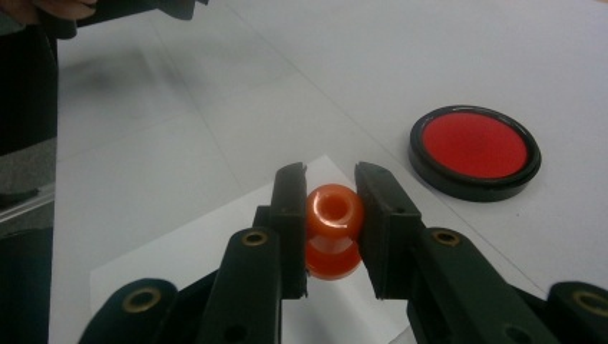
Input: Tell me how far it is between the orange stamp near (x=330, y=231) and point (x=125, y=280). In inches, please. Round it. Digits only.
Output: 5
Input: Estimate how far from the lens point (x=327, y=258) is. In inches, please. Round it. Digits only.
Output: 4
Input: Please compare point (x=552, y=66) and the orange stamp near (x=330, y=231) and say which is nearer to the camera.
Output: orange stamp near (x=330, y=231)
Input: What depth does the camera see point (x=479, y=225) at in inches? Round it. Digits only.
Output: 6
